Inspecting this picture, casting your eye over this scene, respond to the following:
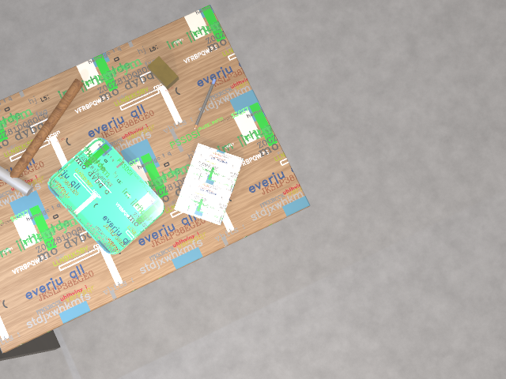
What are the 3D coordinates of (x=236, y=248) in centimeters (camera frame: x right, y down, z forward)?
(-5.3, 19.3, 272.0)

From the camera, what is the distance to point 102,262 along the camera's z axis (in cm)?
204.2

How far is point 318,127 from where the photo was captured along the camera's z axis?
2782mm

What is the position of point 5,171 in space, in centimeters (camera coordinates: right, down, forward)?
(-61.1, -4.4, 205.0)

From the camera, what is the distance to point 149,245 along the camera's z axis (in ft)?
6.72

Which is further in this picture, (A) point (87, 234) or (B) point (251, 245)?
(B) point (251, 245)

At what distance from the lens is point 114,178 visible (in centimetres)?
207.0

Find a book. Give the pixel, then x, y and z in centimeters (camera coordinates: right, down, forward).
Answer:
(209, 184), at (-10.9, -1.3, 206.1)

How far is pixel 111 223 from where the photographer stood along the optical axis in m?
2.05

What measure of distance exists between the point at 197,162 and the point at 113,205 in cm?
23.4

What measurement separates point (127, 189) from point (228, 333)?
2.644 ft

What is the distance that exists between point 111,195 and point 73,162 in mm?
130

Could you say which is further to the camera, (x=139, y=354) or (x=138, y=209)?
(x=139, y=354)

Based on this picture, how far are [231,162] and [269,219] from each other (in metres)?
0.17

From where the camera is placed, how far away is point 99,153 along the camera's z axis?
2.08 meters

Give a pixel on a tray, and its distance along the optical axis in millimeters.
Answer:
(106, 196), 2063 millimeters

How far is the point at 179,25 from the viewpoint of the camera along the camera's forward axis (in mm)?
2132

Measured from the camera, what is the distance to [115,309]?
2.69 metres
